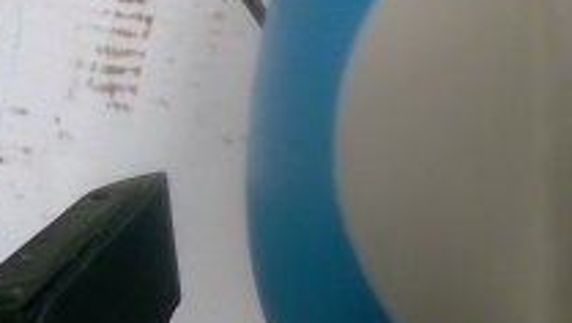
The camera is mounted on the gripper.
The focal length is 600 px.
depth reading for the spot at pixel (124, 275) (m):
0.09
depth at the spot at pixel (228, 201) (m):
0.37
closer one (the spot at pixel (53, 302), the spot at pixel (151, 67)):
spot at pixel (53, 302)
